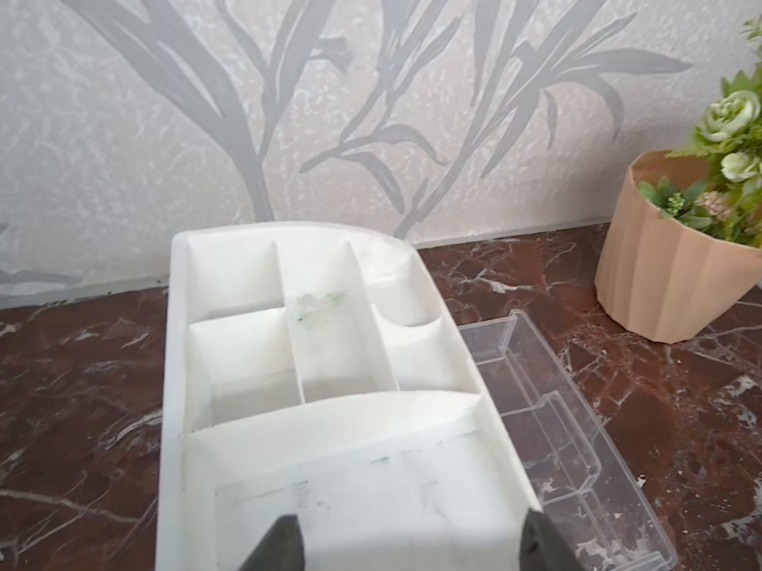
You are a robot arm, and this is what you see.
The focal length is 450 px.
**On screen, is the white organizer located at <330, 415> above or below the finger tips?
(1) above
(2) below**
(1)

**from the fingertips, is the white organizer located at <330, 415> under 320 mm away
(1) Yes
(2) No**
(1)

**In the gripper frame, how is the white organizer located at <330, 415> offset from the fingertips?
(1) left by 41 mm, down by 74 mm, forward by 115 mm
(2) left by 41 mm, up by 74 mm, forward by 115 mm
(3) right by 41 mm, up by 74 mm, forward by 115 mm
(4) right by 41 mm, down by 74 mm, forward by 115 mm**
(1)

